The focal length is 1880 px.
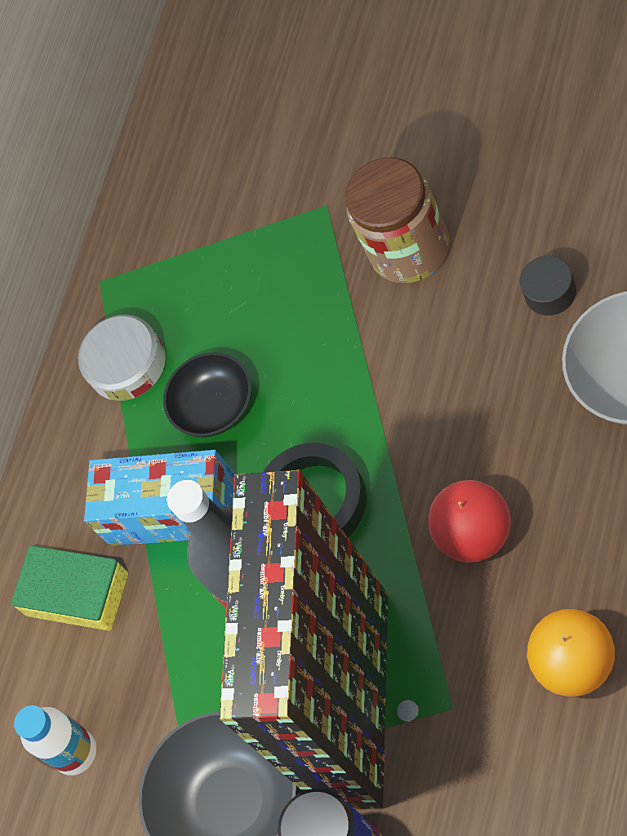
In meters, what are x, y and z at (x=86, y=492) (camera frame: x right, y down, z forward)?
(-0.217, 0.072, 1.807)

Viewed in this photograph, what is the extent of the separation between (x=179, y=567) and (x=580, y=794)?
1.470 ft

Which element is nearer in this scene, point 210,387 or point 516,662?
point 516,662

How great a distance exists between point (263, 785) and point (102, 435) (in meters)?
0.41

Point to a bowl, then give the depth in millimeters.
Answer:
[211,784], 1719 millimeters

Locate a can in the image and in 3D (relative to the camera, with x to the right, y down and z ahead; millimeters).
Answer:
[122,357], at (-193, -61, 1900)

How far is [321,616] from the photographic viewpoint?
1.52m

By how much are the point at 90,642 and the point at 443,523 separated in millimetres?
374

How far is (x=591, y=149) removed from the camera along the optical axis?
1895mm

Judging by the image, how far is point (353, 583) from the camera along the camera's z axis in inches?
64.14

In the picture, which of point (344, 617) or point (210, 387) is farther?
point (210, 387)

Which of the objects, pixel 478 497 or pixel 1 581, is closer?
pixel 478 497

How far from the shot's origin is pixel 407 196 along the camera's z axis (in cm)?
179.3

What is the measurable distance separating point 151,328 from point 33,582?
0.29 meters

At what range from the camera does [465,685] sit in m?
1.70

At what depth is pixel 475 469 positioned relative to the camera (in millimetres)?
1784

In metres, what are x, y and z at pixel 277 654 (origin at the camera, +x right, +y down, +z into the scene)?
(-0.027, 0.180, 1.431)

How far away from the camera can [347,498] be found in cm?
178.0

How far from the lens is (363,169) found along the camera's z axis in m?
1.82
